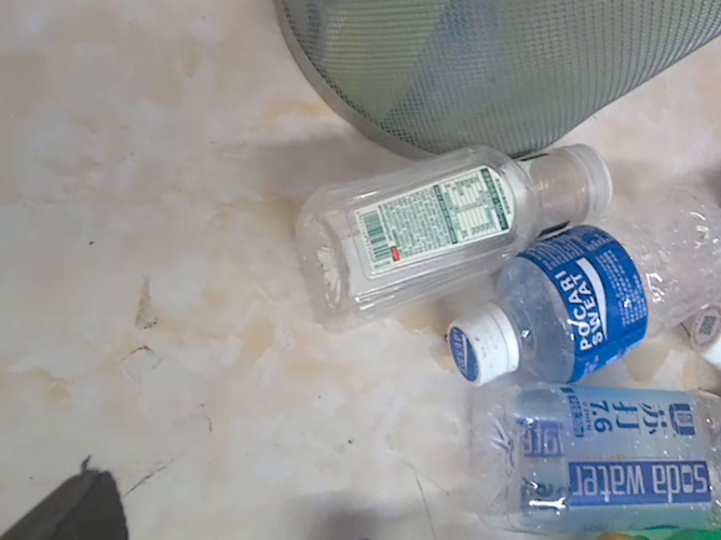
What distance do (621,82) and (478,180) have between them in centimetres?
8.0

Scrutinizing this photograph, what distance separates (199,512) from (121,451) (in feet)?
0.13

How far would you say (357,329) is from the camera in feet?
1.20

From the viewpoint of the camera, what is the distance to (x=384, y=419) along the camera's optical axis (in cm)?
36.3

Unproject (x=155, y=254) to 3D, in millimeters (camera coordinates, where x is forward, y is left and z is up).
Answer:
(349, 90, 10)

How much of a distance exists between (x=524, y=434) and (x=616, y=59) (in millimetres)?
156

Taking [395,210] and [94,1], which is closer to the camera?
[395,210]

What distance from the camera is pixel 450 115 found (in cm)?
33.6

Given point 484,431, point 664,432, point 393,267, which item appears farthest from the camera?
point 484,431

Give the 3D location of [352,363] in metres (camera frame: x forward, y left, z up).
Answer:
(0.364, 0.001, -0.038)

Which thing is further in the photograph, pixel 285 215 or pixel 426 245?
pixel 285 215

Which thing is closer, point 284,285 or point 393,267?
point 393,267

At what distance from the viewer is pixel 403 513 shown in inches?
14.04

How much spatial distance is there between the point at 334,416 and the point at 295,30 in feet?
0.59

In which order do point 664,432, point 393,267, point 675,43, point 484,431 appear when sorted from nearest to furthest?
point 675,43 < point 393,267 < point 664,432 < point 484,431

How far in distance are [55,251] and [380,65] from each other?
0.524ft

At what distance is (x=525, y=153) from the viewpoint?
0.38m

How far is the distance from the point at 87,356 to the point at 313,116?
146 millimetres

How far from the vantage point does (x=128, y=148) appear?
1.163ft

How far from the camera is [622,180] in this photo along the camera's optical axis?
0.43m

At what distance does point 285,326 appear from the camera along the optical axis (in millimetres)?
358

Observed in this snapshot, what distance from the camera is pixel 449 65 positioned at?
296 millimetres

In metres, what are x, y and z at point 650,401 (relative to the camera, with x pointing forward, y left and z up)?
(0.341, -0.137, -0.056)
